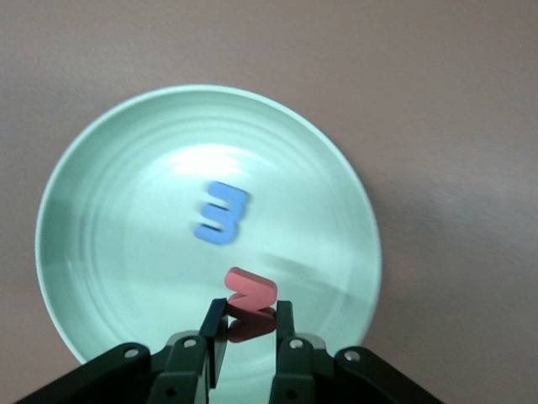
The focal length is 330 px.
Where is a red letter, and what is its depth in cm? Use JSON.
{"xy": [250, 295], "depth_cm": 14.9}
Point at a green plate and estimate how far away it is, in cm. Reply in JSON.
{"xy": [110, 167], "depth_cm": 19.6}
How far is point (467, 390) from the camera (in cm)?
21.6
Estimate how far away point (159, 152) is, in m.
0.197
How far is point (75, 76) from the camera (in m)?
0.201
